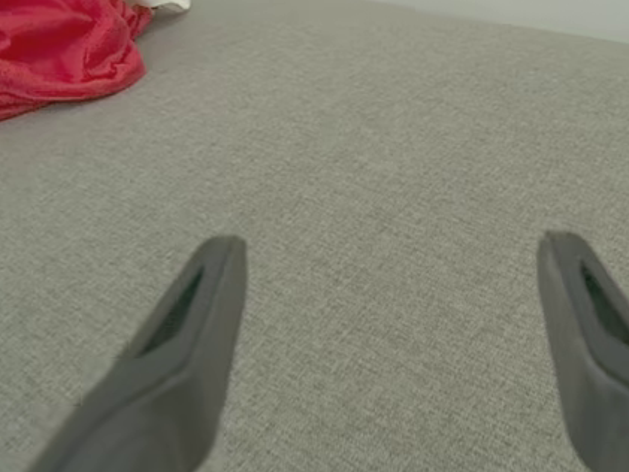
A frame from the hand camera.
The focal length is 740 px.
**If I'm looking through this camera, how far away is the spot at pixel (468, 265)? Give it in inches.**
The spot at pixel (468, 265) sits about 9.8 in away.

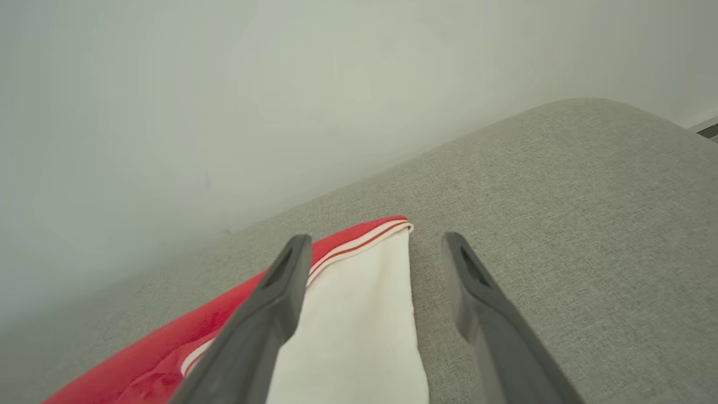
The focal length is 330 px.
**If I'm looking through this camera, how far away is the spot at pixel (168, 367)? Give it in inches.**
The spot at pixel (168, 367) sits about 7.6 in away.

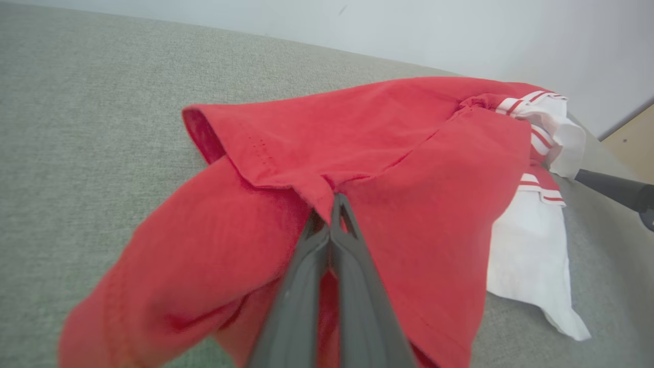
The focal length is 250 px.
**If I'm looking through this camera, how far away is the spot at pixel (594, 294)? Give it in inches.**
The spot at pixel (594, 294) sits about 7.7 in away.

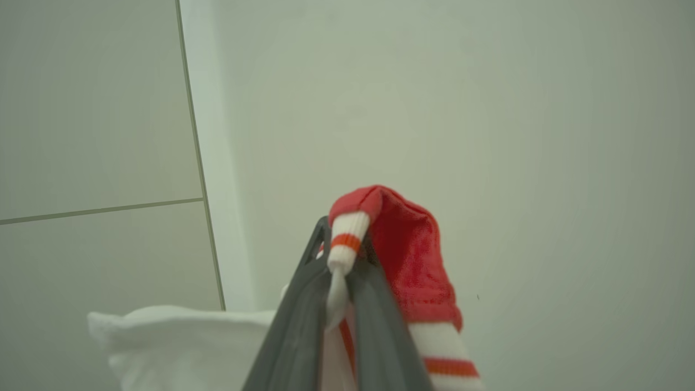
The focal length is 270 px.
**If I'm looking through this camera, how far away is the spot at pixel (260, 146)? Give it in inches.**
The spot at pixel (260, 146) sits about 23.0 in away.

